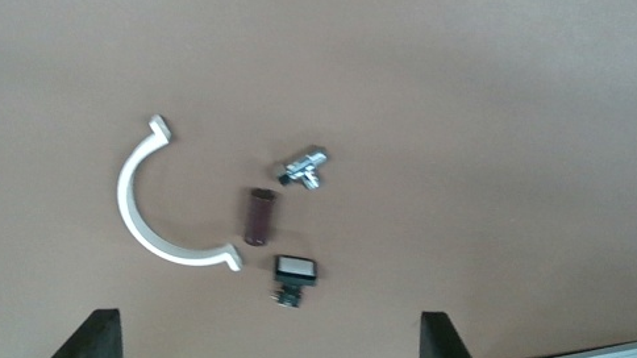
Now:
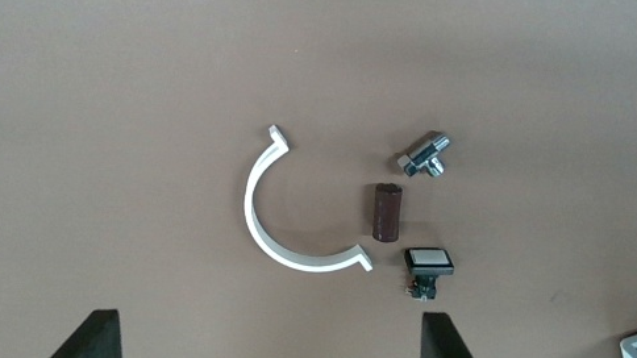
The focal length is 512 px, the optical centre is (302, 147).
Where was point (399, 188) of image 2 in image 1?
[273, 195]
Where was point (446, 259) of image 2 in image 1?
[312, 271]
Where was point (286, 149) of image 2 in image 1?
[165, 141]
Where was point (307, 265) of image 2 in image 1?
[177, 256]
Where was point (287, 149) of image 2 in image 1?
[167, 141]
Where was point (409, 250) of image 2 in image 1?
[279, 257]
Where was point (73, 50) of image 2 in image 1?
out of view
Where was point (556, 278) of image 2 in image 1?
[419, 303]
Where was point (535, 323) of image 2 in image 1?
[395, 343]
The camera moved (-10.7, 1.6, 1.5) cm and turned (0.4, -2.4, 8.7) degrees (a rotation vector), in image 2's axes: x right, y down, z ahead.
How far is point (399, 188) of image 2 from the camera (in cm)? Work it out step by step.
Same point in image 1: (273, 195)
Lens distortion: small
With the camera's turn undone = (273, 195) rotated by (-0.4, 2.4, -8.7) degrees = (302, 201)
Parallax in x = 302 − 399 = -97 px
Pixels from centre = 302 − 302 = 0 px
Depth = (focal length × move right − pixels from centre × move ahead) ÷ parallax = (512 × (-10.7) − 0 × 1.5) ÷ (-97) = (-5478.4 − 0) ÷ (-97) = -5478.4 ÷ (-97) = 56.5 cm
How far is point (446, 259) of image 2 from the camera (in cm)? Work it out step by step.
Same point in image 1: (312, 271)
Lens distortion: small
With the camera's turn undone = (312, 271) rotated by (-0.4, 2.4, -8.7) degrees = (352, 271)
Parallax in x = 352 − 446 = -94 px
Pixels from centre = 352 − 302 = 50 px
Depth = (focal length × move right − pixels from centre × move ahead) ÷ parallax = (512 × (-10.7) − 50 × 1.5) ÷ (-94) = (-5478.4 − 75) ÷ (-94) = -5553.4 ÷ (-94) = 59.1 cm
